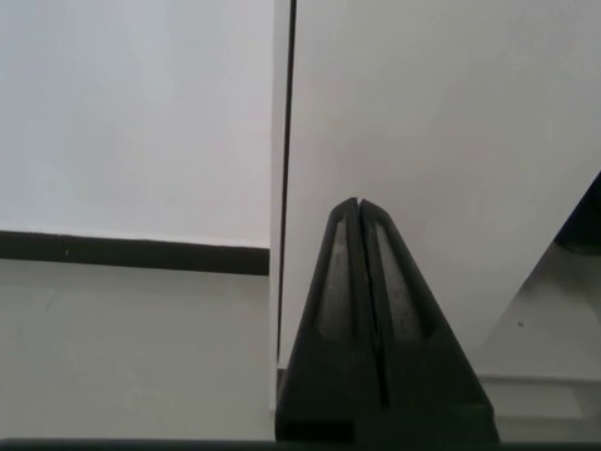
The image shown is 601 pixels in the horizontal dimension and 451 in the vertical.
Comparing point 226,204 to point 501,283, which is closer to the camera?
point 501,283

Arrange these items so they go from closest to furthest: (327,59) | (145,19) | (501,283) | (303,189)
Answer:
1. (327,59)
2. (303,189)
3. (501,283)
4. (145,19)

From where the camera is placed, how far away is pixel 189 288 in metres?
0.732

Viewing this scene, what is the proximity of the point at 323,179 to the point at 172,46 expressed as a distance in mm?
337

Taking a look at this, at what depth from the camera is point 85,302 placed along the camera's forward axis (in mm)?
707

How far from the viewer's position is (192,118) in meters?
0.570

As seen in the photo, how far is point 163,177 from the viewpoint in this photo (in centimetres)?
63.8

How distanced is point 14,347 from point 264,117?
52.1cm

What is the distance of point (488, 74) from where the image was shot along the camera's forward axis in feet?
0.767

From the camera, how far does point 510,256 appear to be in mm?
345

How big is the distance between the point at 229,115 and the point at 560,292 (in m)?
0.561

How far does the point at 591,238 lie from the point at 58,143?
686mm

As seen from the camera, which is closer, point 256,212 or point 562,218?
point 562,218

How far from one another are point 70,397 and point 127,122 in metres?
0.399

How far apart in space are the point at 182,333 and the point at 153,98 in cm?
36.4

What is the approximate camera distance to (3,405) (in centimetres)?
59.0

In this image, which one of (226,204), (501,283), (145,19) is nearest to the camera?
(501,283)

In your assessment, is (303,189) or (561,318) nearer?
(303,189)

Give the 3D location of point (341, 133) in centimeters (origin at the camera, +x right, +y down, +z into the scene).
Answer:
(2.6, -5.8, 25.9)

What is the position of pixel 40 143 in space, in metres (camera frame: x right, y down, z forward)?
(-0.373, -0.118, 0.612)

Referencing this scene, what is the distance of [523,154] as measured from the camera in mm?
273

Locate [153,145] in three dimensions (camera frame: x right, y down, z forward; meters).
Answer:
(-0.210, -0.114, 0.603)

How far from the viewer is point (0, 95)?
0.567 metres
